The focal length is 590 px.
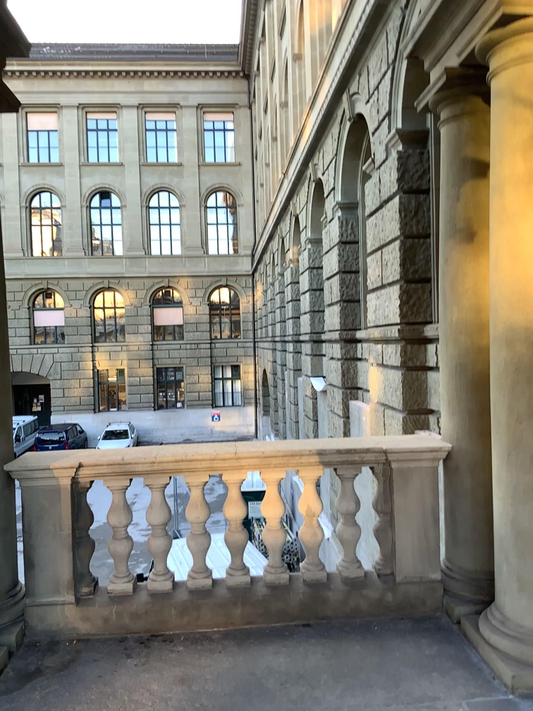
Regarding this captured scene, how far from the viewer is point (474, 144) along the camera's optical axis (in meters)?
3.42

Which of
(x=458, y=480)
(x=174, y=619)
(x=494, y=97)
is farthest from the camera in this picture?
(x=458, y=480)

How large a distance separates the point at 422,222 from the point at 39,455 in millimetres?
2678

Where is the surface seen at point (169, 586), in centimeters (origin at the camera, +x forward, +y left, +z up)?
(339, 55, -137)

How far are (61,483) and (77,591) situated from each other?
0.66m

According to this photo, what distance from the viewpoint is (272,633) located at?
10.7ft

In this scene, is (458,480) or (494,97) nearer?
(494,97)

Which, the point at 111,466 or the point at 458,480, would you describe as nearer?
the point at 111,466

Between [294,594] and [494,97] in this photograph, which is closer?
[494,97]

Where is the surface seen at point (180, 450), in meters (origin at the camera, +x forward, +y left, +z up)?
(3.37, 0.49, -0.58)

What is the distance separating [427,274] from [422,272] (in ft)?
0.14

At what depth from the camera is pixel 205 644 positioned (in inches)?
125

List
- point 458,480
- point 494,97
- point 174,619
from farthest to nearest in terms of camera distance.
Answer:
point 458,480 → point 174,619 → point 494,97

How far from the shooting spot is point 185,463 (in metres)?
3.35

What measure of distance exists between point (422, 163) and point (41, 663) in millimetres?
3490

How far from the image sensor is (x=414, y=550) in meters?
3.45

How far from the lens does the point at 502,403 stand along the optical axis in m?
2.76

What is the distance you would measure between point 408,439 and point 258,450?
886mm

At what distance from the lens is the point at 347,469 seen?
3.46 m

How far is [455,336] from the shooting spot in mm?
3568

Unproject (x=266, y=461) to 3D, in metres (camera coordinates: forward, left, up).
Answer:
(3.38, -0.01, -0.65)

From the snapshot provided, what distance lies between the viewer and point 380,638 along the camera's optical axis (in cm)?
318

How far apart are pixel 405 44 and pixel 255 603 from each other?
3522 mm
